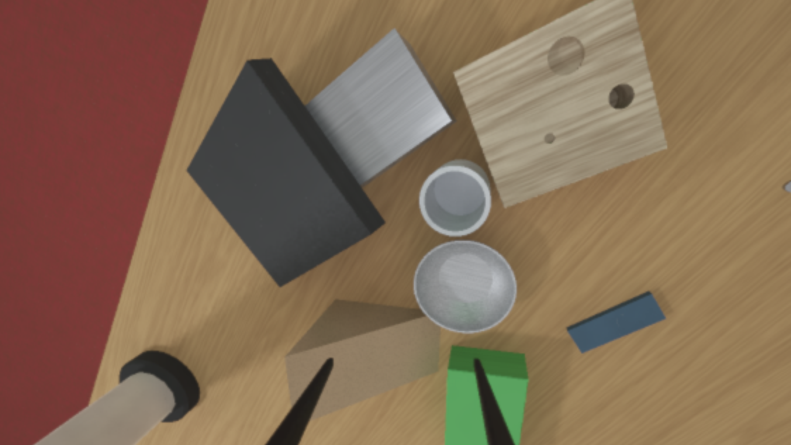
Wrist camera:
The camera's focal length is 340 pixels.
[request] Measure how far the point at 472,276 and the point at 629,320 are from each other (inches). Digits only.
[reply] 5
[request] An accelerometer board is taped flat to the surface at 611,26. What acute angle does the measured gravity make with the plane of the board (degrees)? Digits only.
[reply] 90
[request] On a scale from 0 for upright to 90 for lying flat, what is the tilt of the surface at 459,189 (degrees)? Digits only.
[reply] 90
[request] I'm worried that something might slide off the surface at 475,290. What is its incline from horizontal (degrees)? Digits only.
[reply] 0
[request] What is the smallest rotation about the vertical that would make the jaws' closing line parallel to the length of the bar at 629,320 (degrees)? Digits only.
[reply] 35
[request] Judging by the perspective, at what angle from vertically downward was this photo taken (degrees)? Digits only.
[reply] 22
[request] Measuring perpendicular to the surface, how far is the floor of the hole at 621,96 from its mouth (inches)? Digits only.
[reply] 1
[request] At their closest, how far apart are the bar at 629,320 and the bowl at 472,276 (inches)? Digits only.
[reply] 2
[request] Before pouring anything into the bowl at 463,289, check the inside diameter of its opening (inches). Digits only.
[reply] 3
